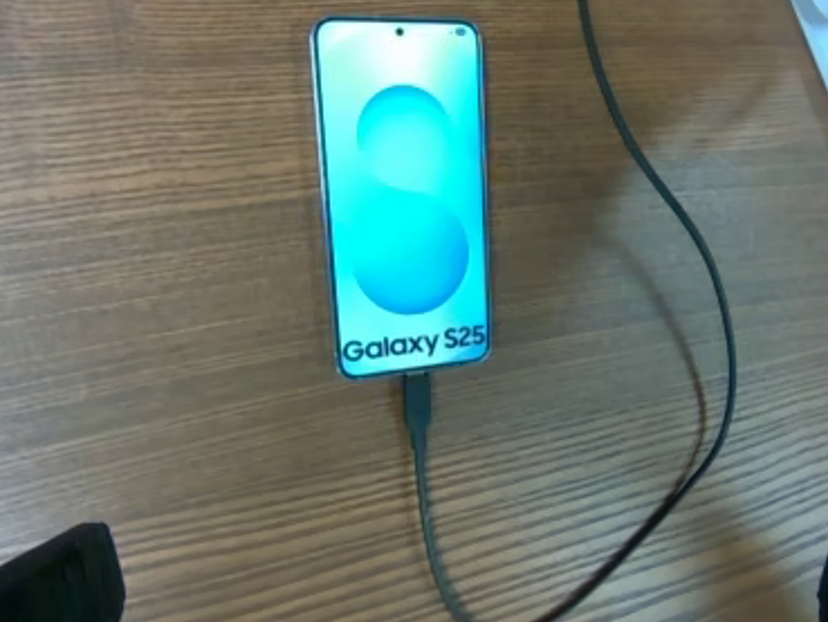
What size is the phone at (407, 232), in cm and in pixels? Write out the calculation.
Physical size ≈ 14.4 cm
Endpoints: (395, 21), (415, 369)
Size in the image = √((415 - 395)² + (369 - 21)²) = 349 px
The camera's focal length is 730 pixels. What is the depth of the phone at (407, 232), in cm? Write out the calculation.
Distance from the camera = focal length · physical size / size in the image = 730 · 14.4 / 349 = 30.1 cm
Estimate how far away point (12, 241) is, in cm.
26.0
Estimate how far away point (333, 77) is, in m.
0.28
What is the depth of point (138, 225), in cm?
27.5
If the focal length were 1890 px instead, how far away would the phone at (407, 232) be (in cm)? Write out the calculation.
Distance from the camera = focal length · physical size / size in the image = 1890 · 14.4 / 349 = 78.0 cm
